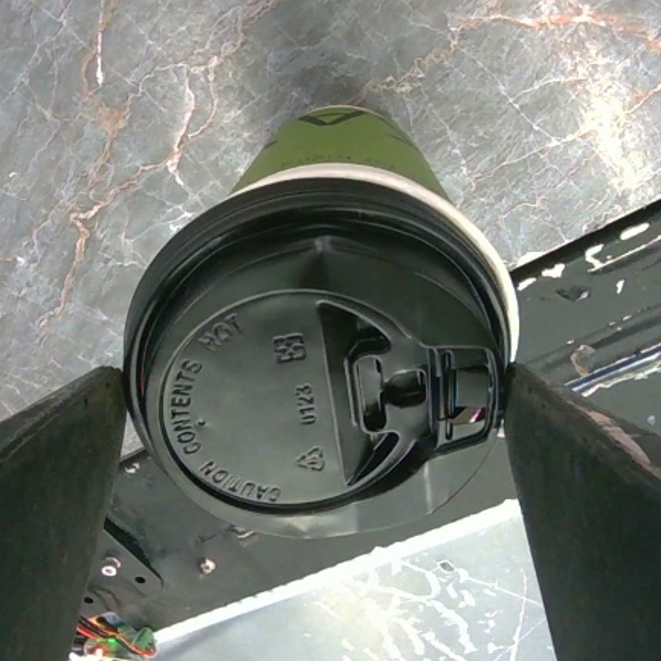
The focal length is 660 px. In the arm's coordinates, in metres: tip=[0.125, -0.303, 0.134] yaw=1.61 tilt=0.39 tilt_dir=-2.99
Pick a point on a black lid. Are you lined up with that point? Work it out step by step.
Black lid: pixel (315, 351)
Going straight down, the gripper lands at: (310, 382)
Gap right in the image ≈ 0.002 m
Gap up in the image ≈ 0.017 m
Image right, in the arm's axes = (cos(yaw), sin(yaw)) = (cos(1.61), sin(1.61)) = (-0.039, 0.999)
Image up, in the arm's axes = (-sin(yaw), cos(yaw)) = (-0.999, -0.039)
Move = gap right * image right + gap up * image up = 0.002 * (-0.039, 0.999) + 0.017 * (-0.999, -0.039) = (-0.017, 0.001) m
Target = tip + move = (0.125, -0.303) + (-0.017, 0.001) = (0.108, -0.302) m
Length of the move = sqrt((-0.017)^2 + 0.001^2) = 0.017 m
Lined up (within 0.02 m)? 0.017 < 0.02, so yes
